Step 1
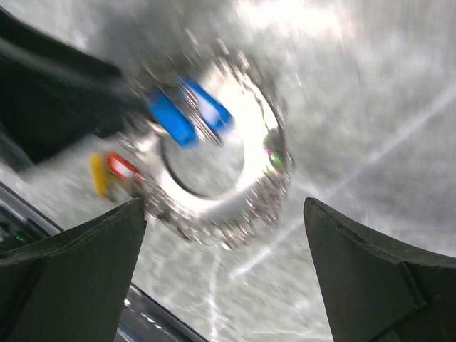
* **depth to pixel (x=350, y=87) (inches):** 6
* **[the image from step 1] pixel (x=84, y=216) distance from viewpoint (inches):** 14
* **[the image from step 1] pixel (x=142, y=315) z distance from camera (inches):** 14
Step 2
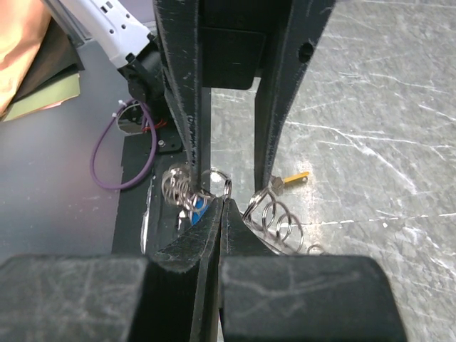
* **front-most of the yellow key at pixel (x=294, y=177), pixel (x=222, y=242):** pixel (x=222, y=242)
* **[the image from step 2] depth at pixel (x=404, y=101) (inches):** 19
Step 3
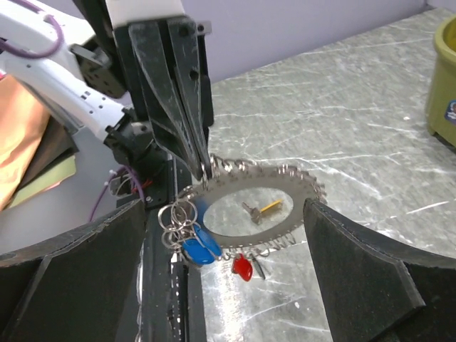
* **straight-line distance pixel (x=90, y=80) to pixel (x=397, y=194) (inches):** 19
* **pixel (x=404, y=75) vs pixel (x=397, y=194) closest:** pixel (x=397, y=194)
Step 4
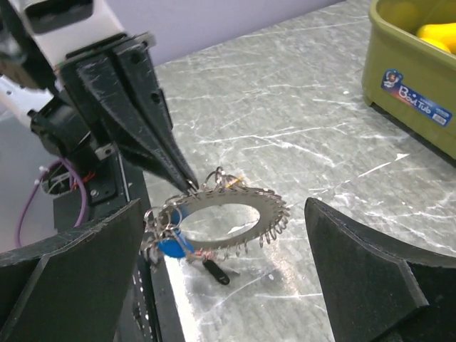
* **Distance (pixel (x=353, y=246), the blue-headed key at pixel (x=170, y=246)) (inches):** 8
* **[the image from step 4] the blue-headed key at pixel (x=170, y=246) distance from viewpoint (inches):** 10
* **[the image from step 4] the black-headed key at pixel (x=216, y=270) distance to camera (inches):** 15
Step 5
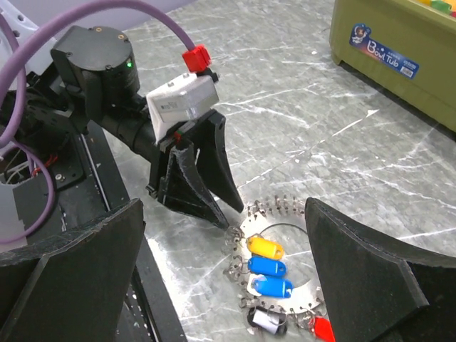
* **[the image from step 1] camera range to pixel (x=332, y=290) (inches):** 4
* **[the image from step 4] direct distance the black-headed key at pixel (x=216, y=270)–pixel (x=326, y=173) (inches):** 9
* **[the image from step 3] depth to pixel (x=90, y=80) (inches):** 14
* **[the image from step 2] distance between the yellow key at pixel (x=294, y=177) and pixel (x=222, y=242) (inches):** 14
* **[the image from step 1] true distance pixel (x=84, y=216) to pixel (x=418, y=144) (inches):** 14
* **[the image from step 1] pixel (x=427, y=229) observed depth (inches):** 6
